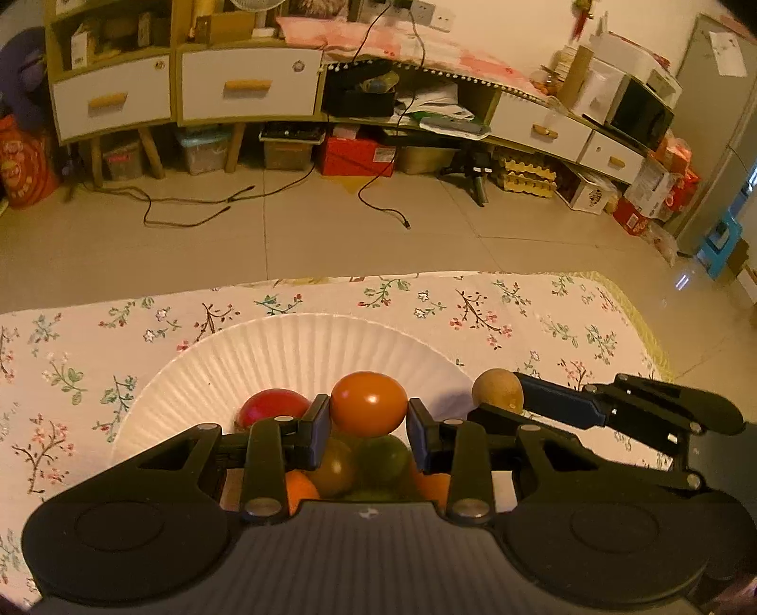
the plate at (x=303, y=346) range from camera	19.4 cm
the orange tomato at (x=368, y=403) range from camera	13.6 cm
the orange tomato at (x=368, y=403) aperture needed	3.1 cm
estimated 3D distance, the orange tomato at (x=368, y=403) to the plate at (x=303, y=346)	7.1 cm
